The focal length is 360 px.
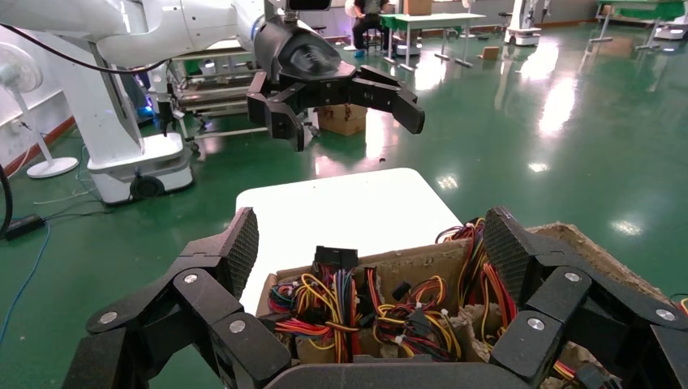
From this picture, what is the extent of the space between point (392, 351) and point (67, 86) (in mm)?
2227

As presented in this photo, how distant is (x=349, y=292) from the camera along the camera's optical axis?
14.68 inches

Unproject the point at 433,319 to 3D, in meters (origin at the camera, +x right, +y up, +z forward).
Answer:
(0.086, -0.121, 0.351)

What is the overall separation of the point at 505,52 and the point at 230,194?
5.291 meters

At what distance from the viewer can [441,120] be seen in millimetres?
3367

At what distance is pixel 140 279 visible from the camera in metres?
1.759

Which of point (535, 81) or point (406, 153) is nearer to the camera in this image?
point (406, 153)

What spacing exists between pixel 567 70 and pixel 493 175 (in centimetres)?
330.3

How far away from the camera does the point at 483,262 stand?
0.444 metres

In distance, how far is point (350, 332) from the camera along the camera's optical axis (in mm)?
370

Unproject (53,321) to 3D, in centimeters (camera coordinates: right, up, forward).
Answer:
(-131.0, -55.2, 156.8)

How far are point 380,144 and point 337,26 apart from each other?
14.352 feet

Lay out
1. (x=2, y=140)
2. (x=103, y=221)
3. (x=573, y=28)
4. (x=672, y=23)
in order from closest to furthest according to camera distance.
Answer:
(x=103, y=221) < (x=2, y=140) < (x=672, y=23) < (x=573, y=28)

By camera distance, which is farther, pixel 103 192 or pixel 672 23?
pixel 672 23

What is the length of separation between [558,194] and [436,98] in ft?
6.520

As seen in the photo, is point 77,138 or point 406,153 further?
point 77,138

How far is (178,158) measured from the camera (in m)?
2.305

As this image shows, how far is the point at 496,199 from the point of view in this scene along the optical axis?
224.3cm

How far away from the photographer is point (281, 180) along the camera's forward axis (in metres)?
2.528

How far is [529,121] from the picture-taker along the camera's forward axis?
10.838 feet

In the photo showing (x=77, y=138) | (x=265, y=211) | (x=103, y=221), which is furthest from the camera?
(x=77, y=138)

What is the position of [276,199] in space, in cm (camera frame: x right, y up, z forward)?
(-21.2, -0.5, 106.5)

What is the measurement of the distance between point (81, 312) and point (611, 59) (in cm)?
667.4
